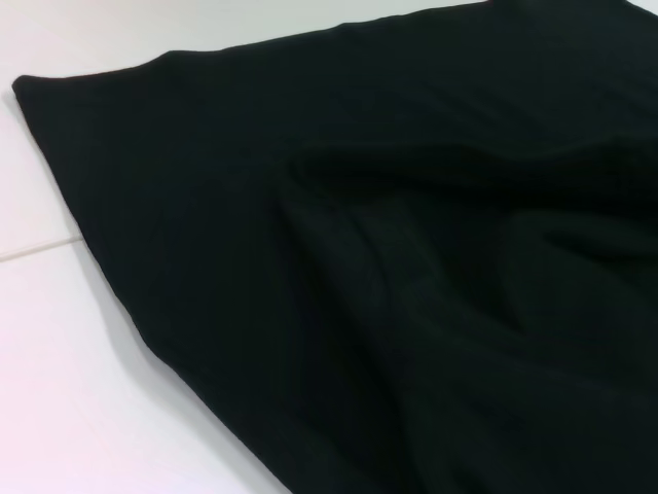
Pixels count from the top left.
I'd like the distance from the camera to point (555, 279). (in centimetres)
29.4 cm
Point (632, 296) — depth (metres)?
0.288 m
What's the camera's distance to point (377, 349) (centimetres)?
25.2 cm
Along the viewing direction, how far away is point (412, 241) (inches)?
12.0 in
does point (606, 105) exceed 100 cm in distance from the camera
no
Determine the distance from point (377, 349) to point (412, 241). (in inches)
2.9 in
